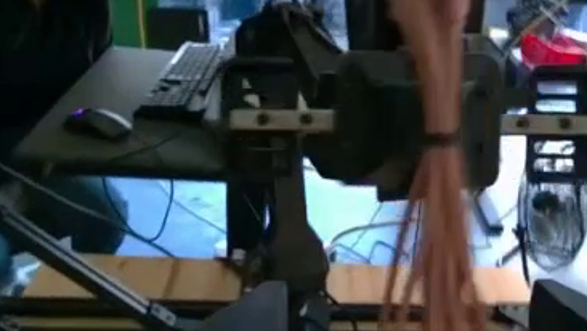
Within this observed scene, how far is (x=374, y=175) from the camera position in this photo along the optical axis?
0.721 feet

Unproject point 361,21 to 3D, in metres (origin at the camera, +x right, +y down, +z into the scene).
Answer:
(0.043, -0.087, 0.322)

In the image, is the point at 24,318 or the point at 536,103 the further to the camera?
the point at 24,318

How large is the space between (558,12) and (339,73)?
2613 mm

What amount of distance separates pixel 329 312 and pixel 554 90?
0.532 m

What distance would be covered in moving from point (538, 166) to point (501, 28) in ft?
9.724

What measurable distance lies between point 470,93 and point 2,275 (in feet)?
2.156

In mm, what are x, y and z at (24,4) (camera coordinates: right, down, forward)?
(-632, -380, 1374)

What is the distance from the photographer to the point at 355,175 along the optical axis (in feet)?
0.738

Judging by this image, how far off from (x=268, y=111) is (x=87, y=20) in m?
1.352

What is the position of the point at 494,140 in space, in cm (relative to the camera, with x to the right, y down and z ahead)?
(8.9, -1.1, 22.1)

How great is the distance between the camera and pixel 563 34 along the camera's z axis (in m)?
2.238

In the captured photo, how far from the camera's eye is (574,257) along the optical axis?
2.216m

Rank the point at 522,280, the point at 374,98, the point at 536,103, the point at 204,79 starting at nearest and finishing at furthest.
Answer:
the point at 374,98
the point at 536,103
the point at 522,280
the point at 204,79

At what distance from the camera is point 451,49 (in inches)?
6.51

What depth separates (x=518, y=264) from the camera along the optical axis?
2.087 m

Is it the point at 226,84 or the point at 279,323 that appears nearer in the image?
the point at 279,323

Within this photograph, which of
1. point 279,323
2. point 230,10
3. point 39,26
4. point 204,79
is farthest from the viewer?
point 230,10

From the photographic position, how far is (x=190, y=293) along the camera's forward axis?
777mm

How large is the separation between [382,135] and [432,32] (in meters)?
0.056

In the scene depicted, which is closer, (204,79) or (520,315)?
(520,315)

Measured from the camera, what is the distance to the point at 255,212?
1.054 m

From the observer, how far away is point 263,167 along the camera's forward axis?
259mm
